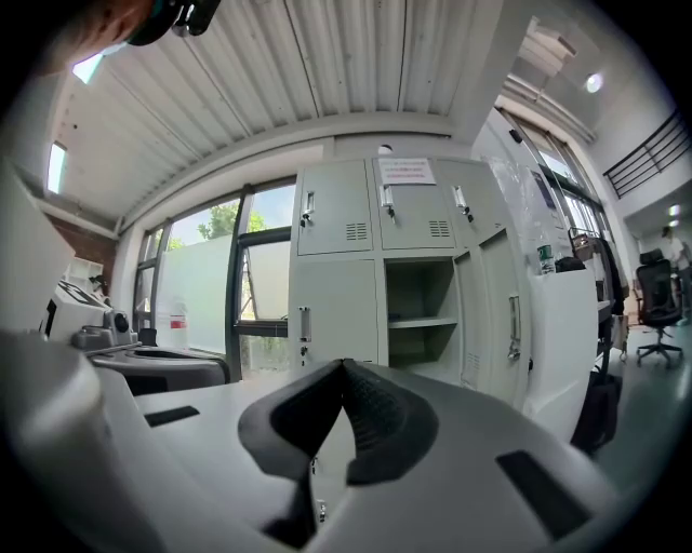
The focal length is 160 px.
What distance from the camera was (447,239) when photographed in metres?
0.501

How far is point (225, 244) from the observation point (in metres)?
1.466

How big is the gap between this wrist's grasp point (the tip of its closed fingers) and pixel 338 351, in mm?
397

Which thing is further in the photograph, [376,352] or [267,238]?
[267,238]

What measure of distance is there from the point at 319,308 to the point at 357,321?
122 mm

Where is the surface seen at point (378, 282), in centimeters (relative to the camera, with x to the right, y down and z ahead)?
(10.4, 1.5, 50.0)

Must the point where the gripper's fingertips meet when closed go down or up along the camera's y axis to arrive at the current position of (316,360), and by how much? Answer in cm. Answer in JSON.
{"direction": "down", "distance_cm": 19.8}

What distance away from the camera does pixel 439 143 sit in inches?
43.87

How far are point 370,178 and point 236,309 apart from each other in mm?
1469

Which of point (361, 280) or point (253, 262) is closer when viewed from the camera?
point (361, 280)

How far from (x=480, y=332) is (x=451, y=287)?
0.715 ft

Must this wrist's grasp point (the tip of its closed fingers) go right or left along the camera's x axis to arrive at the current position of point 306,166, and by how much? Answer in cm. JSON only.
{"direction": "left", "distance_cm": 16.3}

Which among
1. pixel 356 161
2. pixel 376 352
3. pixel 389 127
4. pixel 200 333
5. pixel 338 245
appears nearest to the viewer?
pixel 376 352

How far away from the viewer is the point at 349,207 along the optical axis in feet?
1.842

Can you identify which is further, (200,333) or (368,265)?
(200,333)

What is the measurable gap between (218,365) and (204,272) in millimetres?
1971

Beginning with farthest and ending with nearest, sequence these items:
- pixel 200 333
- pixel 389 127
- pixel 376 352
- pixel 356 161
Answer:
pixel 200 333, pixel 389 127, pixel 356 161, pixel 376 352

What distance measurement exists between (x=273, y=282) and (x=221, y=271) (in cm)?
61.5

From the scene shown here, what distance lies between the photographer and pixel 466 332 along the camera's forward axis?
0.429 meters

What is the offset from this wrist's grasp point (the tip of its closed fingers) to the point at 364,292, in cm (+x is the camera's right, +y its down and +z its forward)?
(6.6, -0.8, 39.1)

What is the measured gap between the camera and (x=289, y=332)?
48.2 centimetres

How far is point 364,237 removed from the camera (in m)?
0.534

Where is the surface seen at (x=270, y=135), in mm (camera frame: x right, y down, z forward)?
(-692, -1318, 1150)

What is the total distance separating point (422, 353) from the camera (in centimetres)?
79.3

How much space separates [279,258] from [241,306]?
22.99 inches

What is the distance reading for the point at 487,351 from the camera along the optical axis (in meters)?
0.317

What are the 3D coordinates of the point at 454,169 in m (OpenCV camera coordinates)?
(0.469, -0.468, 0.549)
